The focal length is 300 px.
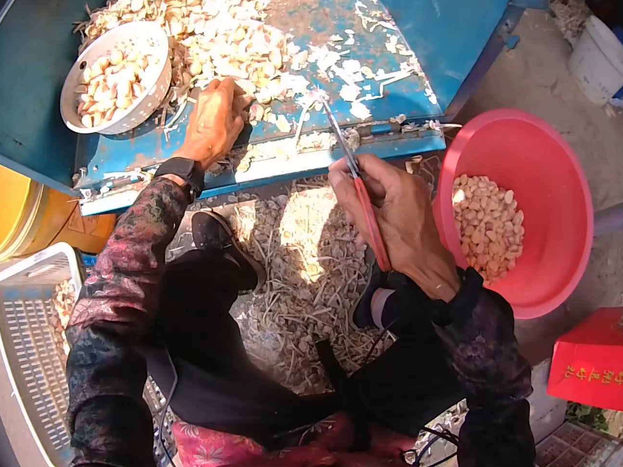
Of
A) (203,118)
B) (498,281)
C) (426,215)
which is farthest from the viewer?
(498,281)

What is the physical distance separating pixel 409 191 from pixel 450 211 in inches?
9.49

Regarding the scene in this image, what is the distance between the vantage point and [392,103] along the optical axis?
39.4 cm

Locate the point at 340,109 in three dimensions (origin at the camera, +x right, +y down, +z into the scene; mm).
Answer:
(46, -171, 391)

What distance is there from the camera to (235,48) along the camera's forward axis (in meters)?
0.389

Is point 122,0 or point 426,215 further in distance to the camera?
point 122,0

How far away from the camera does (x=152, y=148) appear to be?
1.235ft

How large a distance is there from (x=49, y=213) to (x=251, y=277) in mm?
477

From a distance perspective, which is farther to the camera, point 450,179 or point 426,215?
point 450,179

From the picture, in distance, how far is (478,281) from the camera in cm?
24.5

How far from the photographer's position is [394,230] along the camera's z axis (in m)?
0.242

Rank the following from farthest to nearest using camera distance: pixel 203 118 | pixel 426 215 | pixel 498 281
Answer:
pixel 498 281
pixel 203 118
pixel 426 215

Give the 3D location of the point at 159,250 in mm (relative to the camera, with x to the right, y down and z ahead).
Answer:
(-150, 19, 269)

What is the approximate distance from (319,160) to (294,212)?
1.127ft

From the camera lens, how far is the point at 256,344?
690 mm

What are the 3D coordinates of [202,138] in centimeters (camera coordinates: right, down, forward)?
(-12.0, -10.6, 30.7)

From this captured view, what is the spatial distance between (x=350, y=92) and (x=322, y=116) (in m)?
0.062

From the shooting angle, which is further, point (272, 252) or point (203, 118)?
point (272, 252)

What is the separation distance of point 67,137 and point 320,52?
44.1 centimetres

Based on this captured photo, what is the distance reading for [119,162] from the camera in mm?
375

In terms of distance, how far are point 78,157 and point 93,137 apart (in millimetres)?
43

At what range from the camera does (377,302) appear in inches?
24.28

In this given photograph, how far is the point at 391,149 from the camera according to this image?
0.403 metres
